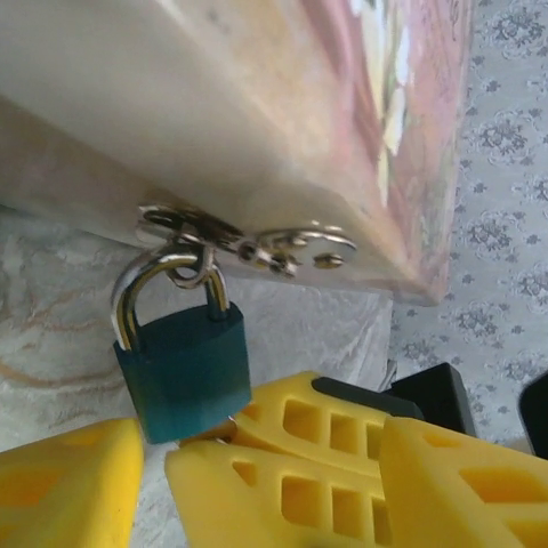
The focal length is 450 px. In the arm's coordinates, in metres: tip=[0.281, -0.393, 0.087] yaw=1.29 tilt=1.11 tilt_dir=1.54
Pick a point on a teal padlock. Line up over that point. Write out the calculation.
Teal padlock: at (186, 365)
Spot straight below the gripper: (38, 375)
Error right in the picture ~ -0.011 m, after correcting for the viewing angle (in raw pixels, the point is right of the landing spot)
Error up in the picture ~ 0.020 m
Picture right, in the arm's axes = (cos(yaw), sin(yaw)) = (cos(1.29), sin(1.29)) = (0.277, 0.961)
Picture up, in the arm's axes = (-sin(yaw), cos(yaw)) = (-0.961, 0.277)
Move = error right * picture right + error up * picture up = -0.011 * (0.277, 0.961) + 0.020 * (-0.961, 0.277) = (-0.022, -0.005) m
Target = tip + move = (0.281, -0.393) + (-0.022, -0.005) = (0.259, -0.398) m
Distance to move = sqrt((-0.022)**2 + (-0.005)**2) = 0.023 m
Lined up before moving (within 0.02 m)? 0.023 >= 0.02, so no
